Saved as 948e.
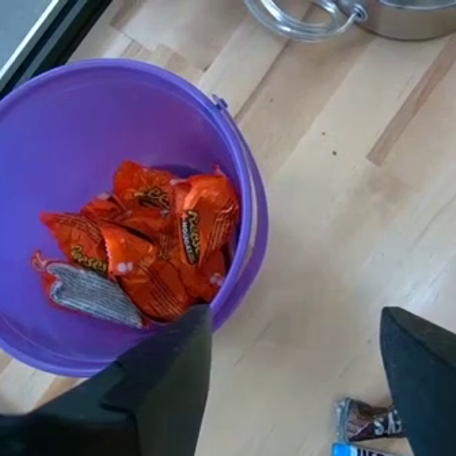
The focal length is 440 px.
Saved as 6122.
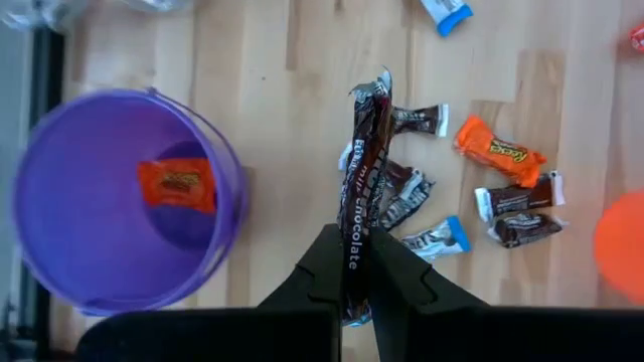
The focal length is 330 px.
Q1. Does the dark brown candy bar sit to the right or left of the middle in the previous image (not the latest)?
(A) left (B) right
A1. B

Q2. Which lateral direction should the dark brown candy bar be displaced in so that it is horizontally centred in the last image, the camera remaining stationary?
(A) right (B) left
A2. B

